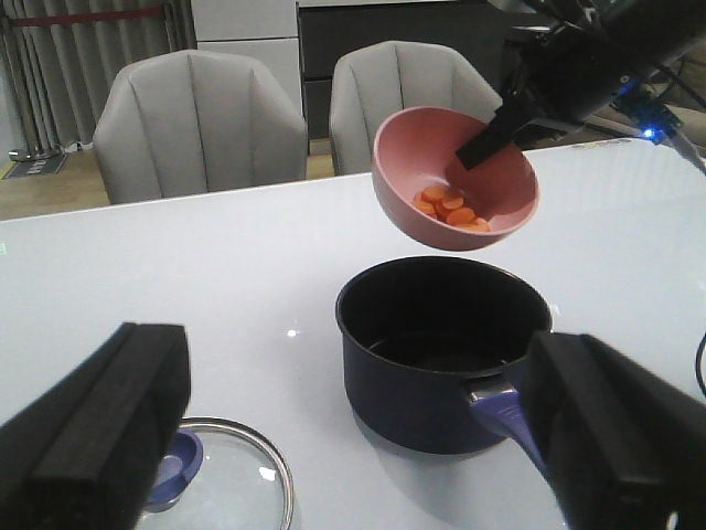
Measured from the camera, the surface at (557, 419) is 9.2 centimetres away.
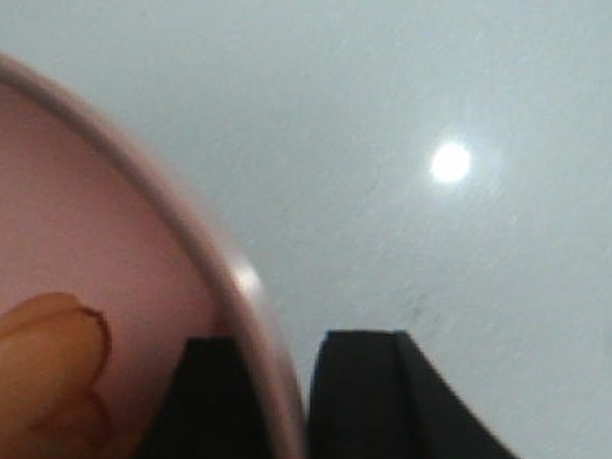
Measured from the camera, the surface at (406, 190) is 34.0 centimetres away.
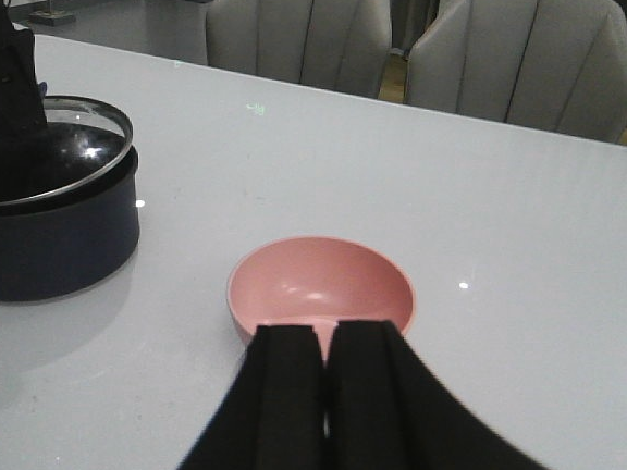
Measured from the camera, the pink bowl at (320, 291) is 45.2 centimetres away.
